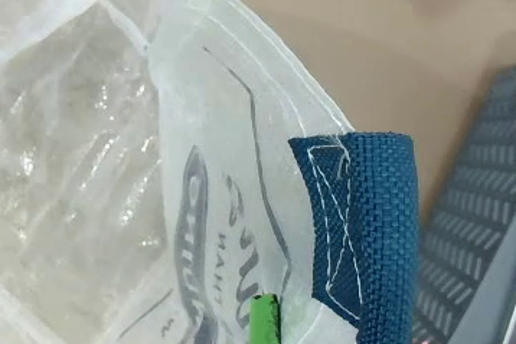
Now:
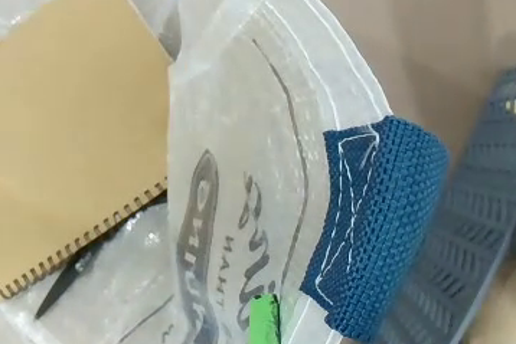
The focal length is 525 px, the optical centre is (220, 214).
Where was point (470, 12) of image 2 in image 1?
[468, 11]
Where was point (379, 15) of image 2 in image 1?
[377, 14]
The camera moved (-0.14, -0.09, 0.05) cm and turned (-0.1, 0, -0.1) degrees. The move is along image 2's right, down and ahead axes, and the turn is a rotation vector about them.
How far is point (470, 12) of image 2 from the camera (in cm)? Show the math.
Match in image 1: (468, 11)
Lens distortion: too large to triangulate
Depth: about 34.4 cm
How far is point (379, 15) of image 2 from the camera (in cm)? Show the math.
Match in image 1: (377, 14)
Lens distortion: too large to triangulate
Depth: about 35.3 cm
